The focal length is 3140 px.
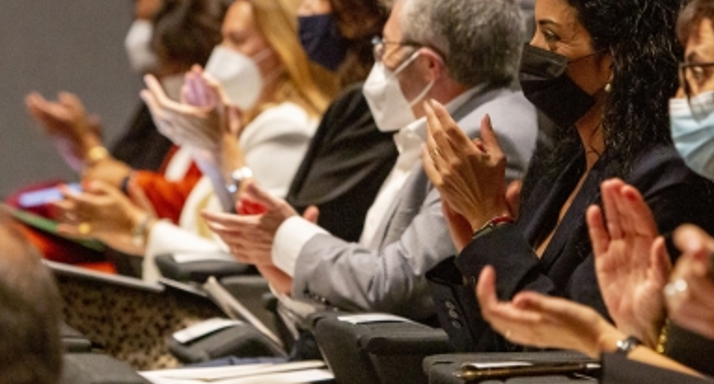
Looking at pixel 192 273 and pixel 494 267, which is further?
pixel 192 273

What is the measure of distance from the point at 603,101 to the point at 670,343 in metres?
1.26

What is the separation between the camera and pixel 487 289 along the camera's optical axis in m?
4.28

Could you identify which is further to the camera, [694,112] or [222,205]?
[222,205]

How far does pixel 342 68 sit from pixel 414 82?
1463 mm

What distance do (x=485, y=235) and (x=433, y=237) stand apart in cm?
77

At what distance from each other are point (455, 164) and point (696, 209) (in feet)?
1.67

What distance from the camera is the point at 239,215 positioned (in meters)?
6.94

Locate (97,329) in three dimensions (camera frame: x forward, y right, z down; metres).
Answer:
(7.14, -0.59, 0.31)

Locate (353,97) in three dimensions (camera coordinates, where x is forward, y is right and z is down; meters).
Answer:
(7.62, -0.01, -0.23)

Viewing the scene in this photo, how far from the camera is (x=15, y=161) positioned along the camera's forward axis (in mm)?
13639

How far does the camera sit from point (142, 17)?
11.8 m

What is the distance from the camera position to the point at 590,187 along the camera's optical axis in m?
5.43

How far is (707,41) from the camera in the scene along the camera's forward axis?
14.6ft

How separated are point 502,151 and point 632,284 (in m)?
1.36

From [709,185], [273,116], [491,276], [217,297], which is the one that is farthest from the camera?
[273,116]

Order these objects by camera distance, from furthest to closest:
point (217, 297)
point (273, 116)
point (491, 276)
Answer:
point (273, 116) → point (217, 297) → point (491, 276)

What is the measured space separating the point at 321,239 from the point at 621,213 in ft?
6.67

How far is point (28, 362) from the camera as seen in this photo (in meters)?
3.38

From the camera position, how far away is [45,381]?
3.42 metres

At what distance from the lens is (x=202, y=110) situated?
7967 millimetres

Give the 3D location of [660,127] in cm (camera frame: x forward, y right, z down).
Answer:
(532, 51, -11)

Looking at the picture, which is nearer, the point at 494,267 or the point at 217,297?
the point at 494,267
